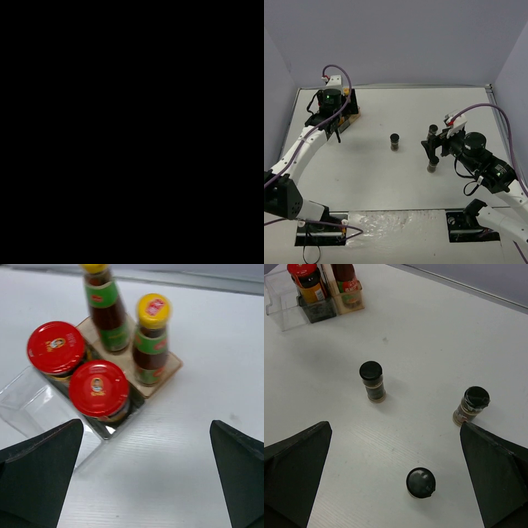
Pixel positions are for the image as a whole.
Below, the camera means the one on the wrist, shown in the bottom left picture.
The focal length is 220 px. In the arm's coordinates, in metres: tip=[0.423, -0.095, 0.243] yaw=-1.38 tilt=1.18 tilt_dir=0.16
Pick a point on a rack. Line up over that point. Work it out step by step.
Rack: at (22, 401)
Going straight down, the gripper lands at: (139, 447)
Gap right in the picture: about -0.198 m
Gap up in the picture: about 0.071 m
Picture right, in the arm's axes = (cos(yaw), sin(yaw)) = (cos(-1.38), sin(-1.38)) = (0.190, -0.982)
Picture up, in the arm's axes = (-sin(yaw), cos(yaw)) = (0.982, 0.190)
Move = gap right * picture right + gap up * picture up = -0.198 * (0.190, -0.982) + 0.071 * (0.982, 0.190) = (0.032, 0.208) m
Target = tip + move = (0.423, -0.095) + (0.032, 0.208) = (0.455, 0.113) m
Length of the move = sqrt(0.032^2 + 0.208^2) = 0.210 m
Lined up already (within 0.02 m)? 0.210 >= 0.02, so no
